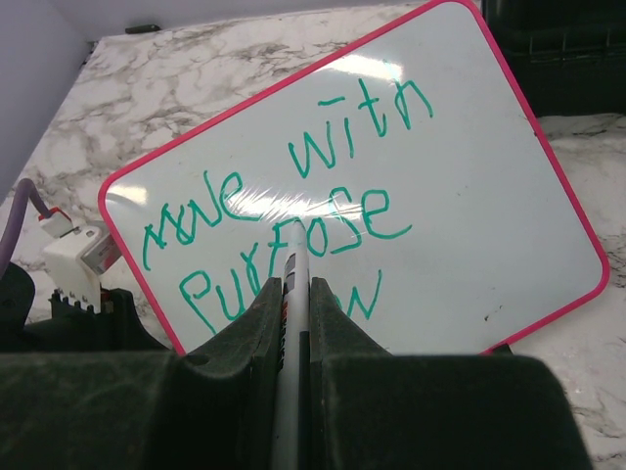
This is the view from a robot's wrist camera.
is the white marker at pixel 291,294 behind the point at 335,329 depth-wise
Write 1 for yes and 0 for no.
1
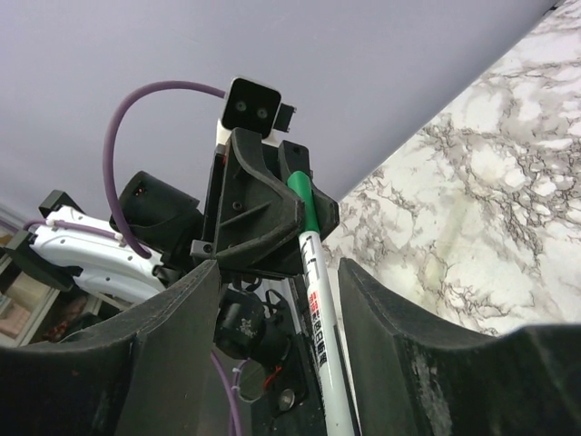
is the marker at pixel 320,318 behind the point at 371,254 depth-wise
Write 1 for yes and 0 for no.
0
